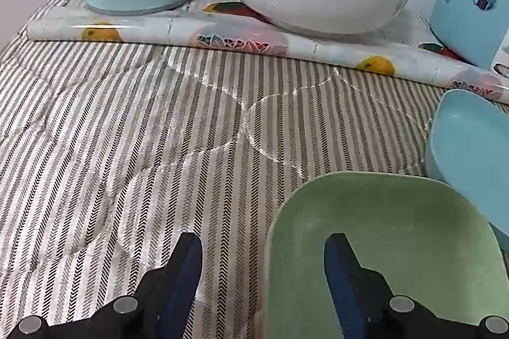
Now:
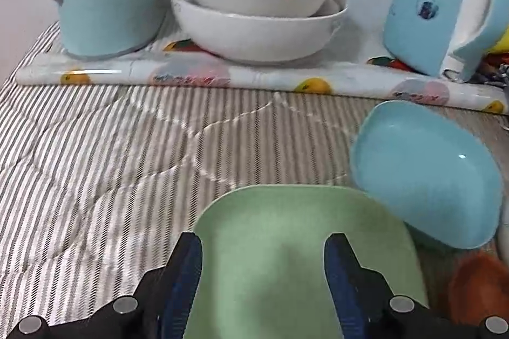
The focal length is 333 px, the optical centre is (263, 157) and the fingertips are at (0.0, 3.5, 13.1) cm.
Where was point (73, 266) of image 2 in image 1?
[100, 265]
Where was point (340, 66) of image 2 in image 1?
[396, 47]
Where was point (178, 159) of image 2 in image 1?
[232, 135]
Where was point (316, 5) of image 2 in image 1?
out of view
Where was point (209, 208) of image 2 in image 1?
[274, 195]
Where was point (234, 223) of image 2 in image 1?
[306, 213]
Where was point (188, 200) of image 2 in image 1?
[247, 183]
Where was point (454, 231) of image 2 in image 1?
out of view
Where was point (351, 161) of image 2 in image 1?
[421, 150]
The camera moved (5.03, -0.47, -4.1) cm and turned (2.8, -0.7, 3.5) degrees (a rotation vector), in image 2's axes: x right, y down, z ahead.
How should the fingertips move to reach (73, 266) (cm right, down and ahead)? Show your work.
Same point in image 1: (100, 265)
Lens distortion: too large to triangulate
Depth by eye ≈ 19.7 cm
Right of the camera ≈ -13.3 cm
Down from the camera ≈ 7.6 cm
From the fingertips = (right, down, depth) - fingertips = (-13.3, 7.6, 19.7) - (0.0, 3.5, 13.1) = (-13.3, 4.1, 6.6) cm
If I closed now, would that point be between the fingertips? no
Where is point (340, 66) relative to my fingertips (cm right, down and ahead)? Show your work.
Same point in image 1: (396, 47)
Lens distortion: too large to triangulate
Depth by eye ≈ 34.6 cm
Right of the camera ≈ 8.4 cm
Down from the camera ≈ -10.0 cm
From the fingertips = (right, down, depth) - fingertips = (8.4, -10.0, 34.6) - (0.0, 3.5, 13.1) = (8.4, -13.5, 21.5) cm
If I closed now, would that point be between the fingertips? no
